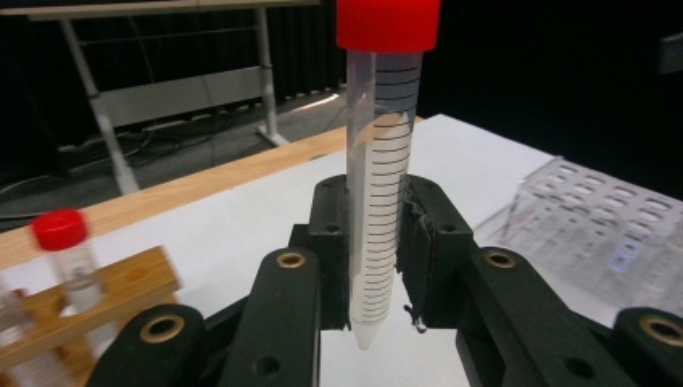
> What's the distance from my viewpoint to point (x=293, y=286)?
2.5 inches
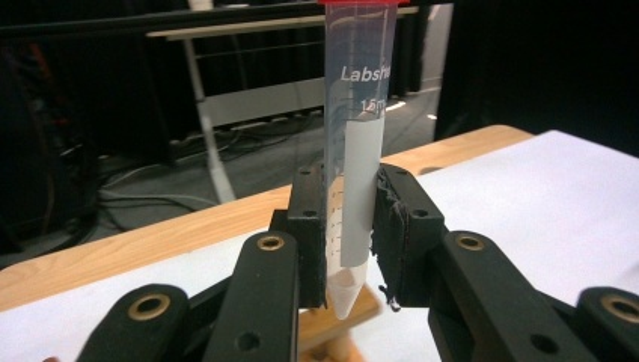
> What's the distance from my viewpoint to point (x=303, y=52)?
79.8 inches
